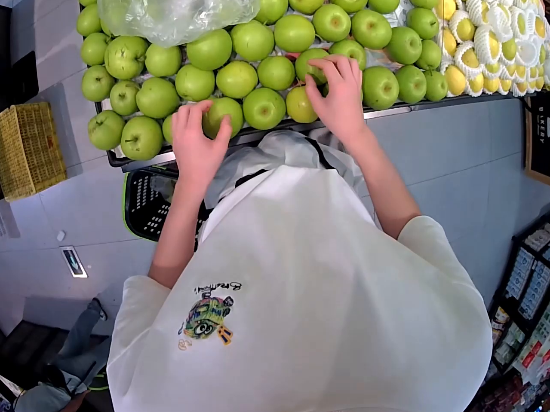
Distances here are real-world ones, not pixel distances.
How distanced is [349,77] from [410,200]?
0.757 ft

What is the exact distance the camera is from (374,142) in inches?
16.03

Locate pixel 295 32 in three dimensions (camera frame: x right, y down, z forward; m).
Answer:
(0.046, -0.301, 0.390)

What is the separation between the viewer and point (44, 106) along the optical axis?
3.680ft

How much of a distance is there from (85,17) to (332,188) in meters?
0.595

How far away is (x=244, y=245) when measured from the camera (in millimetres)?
316

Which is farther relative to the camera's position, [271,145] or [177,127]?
[271,145]

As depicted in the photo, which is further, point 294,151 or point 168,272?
point 294,151

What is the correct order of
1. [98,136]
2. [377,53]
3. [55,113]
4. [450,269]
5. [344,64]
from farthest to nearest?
[55,113] > [377,53] > [98,136] > [344,64] > [450,269]

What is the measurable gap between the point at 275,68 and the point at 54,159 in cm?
165.0

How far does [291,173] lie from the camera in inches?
16.13

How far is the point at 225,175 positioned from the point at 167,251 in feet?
0.656

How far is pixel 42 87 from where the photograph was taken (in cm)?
110.0

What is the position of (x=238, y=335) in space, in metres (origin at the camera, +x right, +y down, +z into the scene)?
(-0.030, 0.121, 0.224)

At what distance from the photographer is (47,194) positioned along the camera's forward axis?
57.37 inches

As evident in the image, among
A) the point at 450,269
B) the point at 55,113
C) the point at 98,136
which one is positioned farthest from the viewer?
the point at 55,113

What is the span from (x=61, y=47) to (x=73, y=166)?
2.759 feet

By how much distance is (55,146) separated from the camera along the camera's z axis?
4.112 feet

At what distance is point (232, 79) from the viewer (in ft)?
1.405

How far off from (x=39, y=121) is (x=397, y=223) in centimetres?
188.0

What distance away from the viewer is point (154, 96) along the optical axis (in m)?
0.407

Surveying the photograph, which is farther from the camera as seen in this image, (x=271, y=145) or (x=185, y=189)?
(x=271, y=145)

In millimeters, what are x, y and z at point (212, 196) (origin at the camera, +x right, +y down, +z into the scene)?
(-128, -18, 529)
